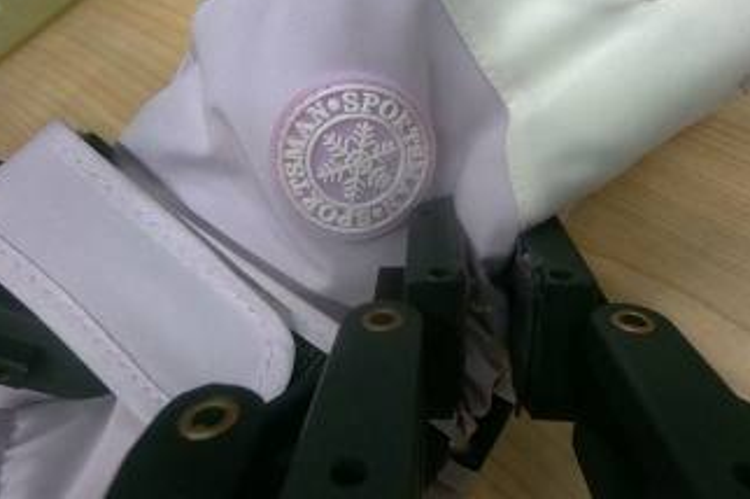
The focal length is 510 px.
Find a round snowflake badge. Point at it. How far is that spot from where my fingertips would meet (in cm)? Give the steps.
Where the fingertips would meet: at (467, 248), depth ~ 11.2 cm
Round snowflake badge: at (350, 155), depth ~ 8.9 cm
Ahead = object depth - fingertip depth = 8.9 - 11.2 = -2.3 cm
Right of the fingertips ~ -2.2 cm
Down from the fingertips ~ -1.8 cm
Distance = sqrt(ahead**2 + right**2 + down**2) = sqrt((-2.3)**2 + (-2.2)**2 + (-1.8)**2) = 3.7 cm
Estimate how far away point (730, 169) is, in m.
0.151
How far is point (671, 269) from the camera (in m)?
0.140
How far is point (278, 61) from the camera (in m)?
0.085
